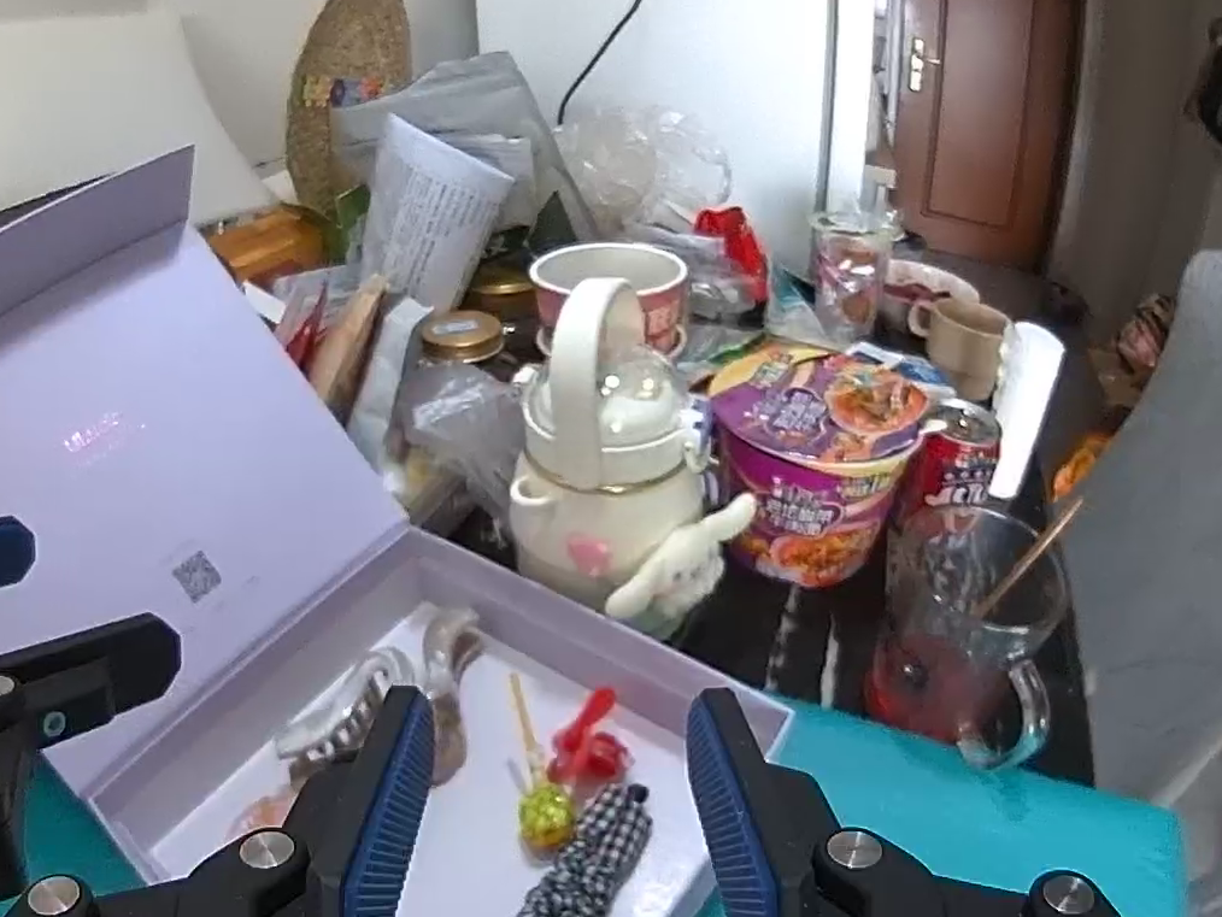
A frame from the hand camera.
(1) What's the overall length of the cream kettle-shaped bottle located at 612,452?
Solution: 14.8 cm
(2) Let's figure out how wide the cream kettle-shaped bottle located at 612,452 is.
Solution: 7.8 cm
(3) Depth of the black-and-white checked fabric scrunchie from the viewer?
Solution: 25.8 cm
